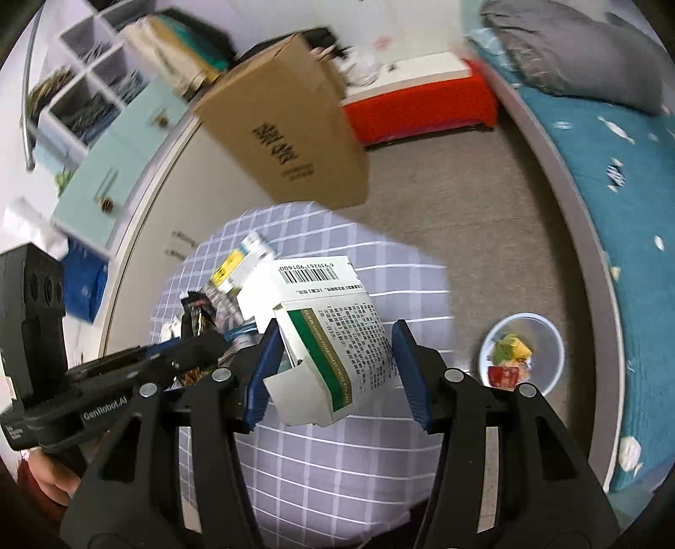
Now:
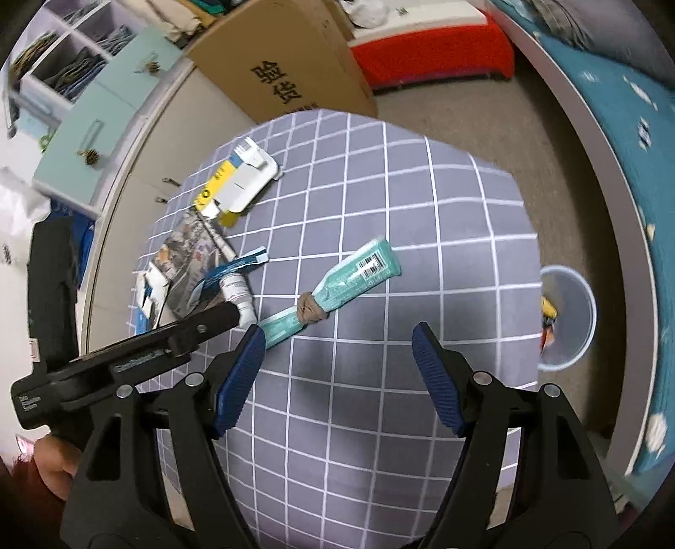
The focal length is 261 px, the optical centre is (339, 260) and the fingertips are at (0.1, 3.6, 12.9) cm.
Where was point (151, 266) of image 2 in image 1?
[176, 320]
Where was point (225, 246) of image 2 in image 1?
[236, 313]
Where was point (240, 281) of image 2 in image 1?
[249, 341]
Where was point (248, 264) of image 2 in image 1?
[255, 328]
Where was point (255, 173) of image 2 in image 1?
[258, 261]
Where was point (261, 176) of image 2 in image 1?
[263, 263]
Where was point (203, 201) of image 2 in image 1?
[220, 278]
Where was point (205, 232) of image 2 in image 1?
[221, 301]
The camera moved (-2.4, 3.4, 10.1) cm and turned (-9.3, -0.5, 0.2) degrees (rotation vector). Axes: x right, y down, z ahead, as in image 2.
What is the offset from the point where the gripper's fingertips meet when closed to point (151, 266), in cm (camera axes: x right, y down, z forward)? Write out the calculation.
Match in image 1: (176, 320)
Lens distortion: too large to triangulate
Depth by eye ≈ 26.0 cm
Right of the camera ≈ -23.1 cm
Down from the camera ≈ 0.8 cm
From the fingertips = (right, down, depth) - fingertips = (-23.1, 0.8, 26.0) - (0.1, 3.6, 12.9) = (-23.2, -2.8, 13.1) cm
Is that point where the fingertips would close? no
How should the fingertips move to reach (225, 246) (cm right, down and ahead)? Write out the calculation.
Match in image 1: (236, 313)
Lens distortion: too large to triangulate
Depth by eye ≈ 24.9 cm
Right of the camera ≈ -11.7 cm
Down from the camera ≈ -1.4 cm
From the fingertips = (right, down, depth) - fingertips = (-11.7, -1.4, 24.9) - (0.1, 3.6, 12.9) = (-11.8, -5.0, 12.0) cm
Is that point where the fingertips would close? no
